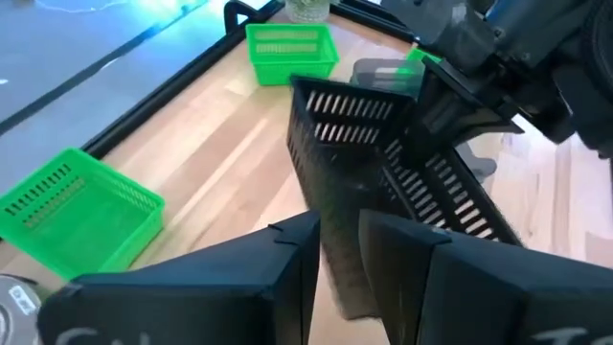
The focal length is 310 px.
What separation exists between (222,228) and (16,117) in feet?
6.517

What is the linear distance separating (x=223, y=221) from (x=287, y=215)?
8.2 centimetres

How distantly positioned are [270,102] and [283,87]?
48 mm

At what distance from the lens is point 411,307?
70 millimetres

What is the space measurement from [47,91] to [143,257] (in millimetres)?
2064

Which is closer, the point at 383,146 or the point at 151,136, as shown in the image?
the point at 383,146

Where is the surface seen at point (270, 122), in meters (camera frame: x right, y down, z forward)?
(-0.063, -0.087, 0.511)

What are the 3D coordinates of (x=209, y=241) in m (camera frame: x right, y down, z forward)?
(-0.120, 0.080, 0.373)

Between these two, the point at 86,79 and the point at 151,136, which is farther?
the point at 86,79

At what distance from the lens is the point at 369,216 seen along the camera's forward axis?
9.4 centimetres

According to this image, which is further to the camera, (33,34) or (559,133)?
(33,34)

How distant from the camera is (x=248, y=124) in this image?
50.2cm

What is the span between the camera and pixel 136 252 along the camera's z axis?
0.342m

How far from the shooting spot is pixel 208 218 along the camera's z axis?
0.392 metres

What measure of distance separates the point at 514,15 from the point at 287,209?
0.316 metres

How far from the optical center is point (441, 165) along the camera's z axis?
0.232m

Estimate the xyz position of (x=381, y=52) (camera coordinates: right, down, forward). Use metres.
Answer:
(0.160, -0.272, 0.682)

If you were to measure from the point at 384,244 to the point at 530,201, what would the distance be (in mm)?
520

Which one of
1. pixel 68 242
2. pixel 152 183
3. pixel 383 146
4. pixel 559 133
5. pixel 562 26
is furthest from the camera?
pixel 152 183

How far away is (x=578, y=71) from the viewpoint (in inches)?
6.61

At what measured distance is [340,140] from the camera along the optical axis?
27.1 centimetres

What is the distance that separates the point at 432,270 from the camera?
0.203ft

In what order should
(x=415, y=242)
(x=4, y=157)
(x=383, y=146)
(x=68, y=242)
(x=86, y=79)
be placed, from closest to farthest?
(x=415, y=242) → (x=383, y=146) → (x=68, y=242) → (x=4, y=157) → (x=86, y=79)
